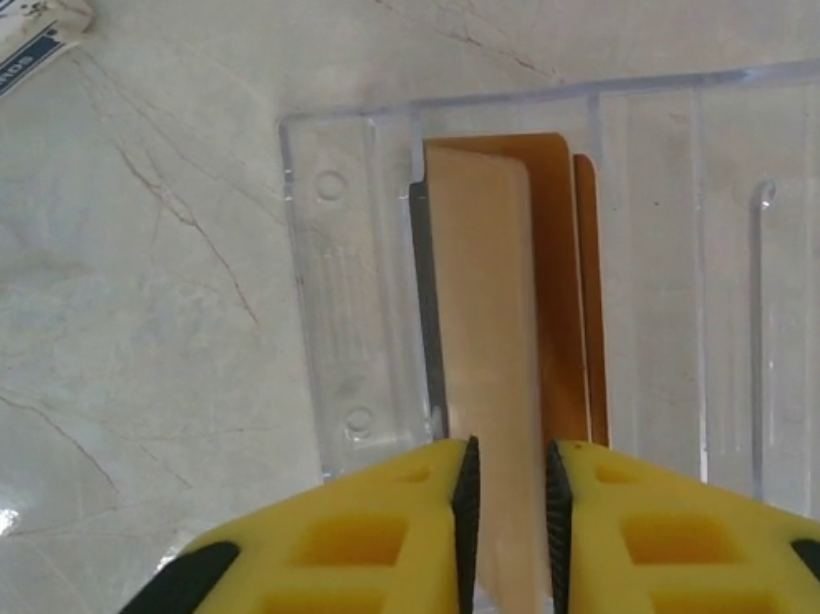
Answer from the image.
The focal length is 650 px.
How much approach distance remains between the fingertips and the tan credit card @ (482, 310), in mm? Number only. 16
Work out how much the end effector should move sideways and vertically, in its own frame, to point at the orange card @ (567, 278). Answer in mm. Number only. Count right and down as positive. 8, -25
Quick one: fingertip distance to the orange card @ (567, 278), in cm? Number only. 2.9
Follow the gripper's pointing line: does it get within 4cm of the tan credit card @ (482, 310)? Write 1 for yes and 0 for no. 1
